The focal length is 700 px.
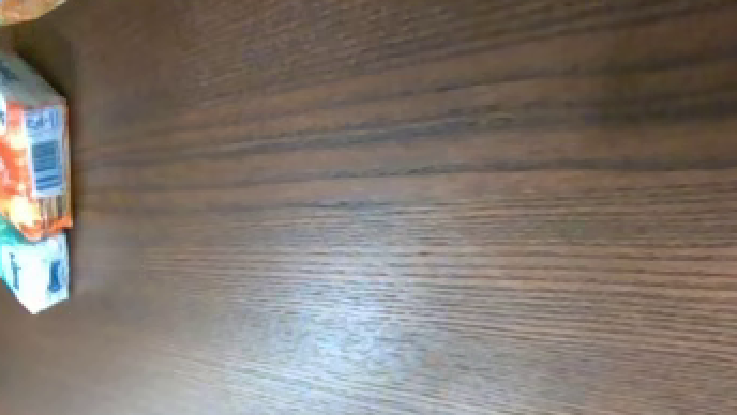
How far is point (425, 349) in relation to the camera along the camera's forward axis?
8.10 inches

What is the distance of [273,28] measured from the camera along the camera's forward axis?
0.204m

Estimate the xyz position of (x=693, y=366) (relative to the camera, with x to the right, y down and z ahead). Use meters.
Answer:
(0.069, 0.035, 0.154)

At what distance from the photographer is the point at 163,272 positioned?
0.296 m

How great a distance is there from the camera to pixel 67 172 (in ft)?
1.050

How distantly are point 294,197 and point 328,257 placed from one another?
2.2 cm

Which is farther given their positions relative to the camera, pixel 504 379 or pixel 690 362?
pixel 504 379

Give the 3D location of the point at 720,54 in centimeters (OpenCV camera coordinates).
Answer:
(6.3, -2.7, 13.3)

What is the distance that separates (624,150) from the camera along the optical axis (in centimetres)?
14.9

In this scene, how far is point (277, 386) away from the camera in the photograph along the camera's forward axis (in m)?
0.266

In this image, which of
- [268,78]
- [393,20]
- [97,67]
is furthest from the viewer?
[97,67]

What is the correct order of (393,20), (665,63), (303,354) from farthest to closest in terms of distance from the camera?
(303,354)
(393,20)
(665,63)

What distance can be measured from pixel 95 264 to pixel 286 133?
0.578ft

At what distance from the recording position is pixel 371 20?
0.180m

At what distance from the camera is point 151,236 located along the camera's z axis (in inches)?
11.55

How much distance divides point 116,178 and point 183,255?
0.163 feet

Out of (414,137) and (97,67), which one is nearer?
(414,137)

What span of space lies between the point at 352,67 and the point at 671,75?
0.081 meters

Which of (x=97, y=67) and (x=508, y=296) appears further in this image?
(x=97, y=67)

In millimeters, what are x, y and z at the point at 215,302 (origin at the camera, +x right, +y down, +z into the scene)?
(-62, 39, 276)

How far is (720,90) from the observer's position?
0.441ft

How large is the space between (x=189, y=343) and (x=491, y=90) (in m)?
0.197

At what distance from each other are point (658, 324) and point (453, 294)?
0.054m
